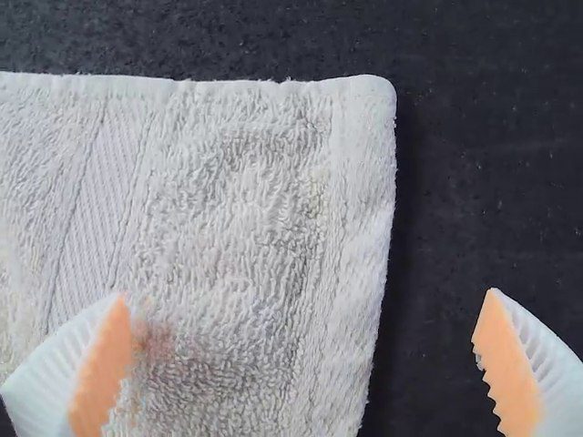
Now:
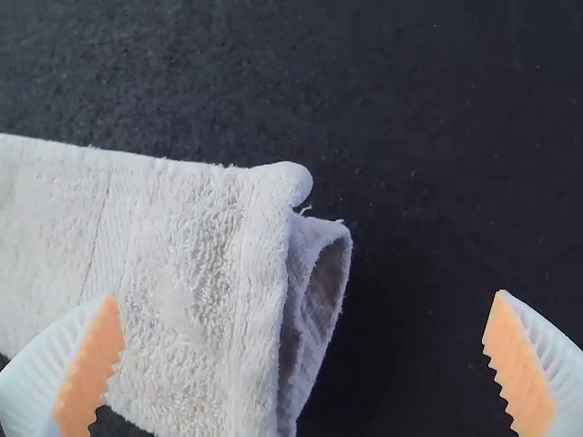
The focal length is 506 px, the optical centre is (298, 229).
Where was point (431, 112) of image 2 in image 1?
out of view
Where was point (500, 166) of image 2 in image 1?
out of view
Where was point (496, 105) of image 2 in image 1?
out of view
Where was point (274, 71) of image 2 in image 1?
out of view
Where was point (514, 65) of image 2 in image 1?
out of view
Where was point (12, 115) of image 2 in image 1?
out of view
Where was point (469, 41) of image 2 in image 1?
out of view
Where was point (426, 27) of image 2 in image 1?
out of view
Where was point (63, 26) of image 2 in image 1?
out of view
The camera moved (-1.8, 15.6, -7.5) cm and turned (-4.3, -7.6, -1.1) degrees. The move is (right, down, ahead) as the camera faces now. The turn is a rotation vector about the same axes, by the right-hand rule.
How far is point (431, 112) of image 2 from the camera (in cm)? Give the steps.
In image 1: out of view, so can't triangulate
Depth ~ 17.4 cm
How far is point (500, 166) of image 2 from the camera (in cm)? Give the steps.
In image 1: out of view, so can't triangulate
Depth ~ 16.5 cm
